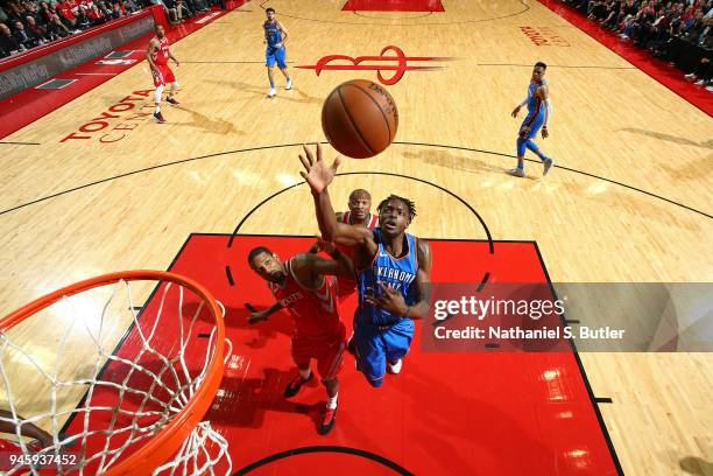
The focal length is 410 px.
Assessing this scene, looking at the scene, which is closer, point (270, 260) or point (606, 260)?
point (270, 260)

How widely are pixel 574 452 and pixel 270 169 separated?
5128mm

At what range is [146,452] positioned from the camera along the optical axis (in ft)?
5.29

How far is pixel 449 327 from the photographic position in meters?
3.86

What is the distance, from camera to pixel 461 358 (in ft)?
11.7

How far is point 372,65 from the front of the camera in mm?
10375

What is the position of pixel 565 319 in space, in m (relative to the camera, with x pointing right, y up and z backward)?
(1.98, -0.77, -3.90)

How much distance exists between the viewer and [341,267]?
2523 mm

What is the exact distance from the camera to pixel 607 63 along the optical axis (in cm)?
1062

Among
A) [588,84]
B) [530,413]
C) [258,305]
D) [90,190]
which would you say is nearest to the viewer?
[530,413]

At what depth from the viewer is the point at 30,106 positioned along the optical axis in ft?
28.0

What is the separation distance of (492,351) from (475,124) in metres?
5.17

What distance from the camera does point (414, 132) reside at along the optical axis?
7320mm

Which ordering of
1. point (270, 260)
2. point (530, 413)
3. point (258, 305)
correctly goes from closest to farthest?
1. point (270, 260)
2. point (530, 413)
3. point (258, 305)

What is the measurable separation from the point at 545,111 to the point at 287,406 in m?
4.85

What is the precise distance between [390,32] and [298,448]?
13339 mm

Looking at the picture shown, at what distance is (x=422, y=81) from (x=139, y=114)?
613 cm

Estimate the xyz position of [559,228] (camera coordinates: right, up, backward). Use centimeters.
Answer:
(250, 12, -506)

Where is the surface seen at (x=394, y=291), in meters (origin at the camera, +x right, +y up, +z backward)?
(0.22, -0.30, -2.35)

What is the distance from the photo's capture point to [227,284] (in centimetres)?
430

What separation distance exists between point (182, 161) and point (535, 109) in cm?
531

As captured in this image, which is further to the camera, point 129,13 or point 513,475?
point 129,13

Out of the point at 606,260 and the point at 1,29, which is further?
the point at 1,29
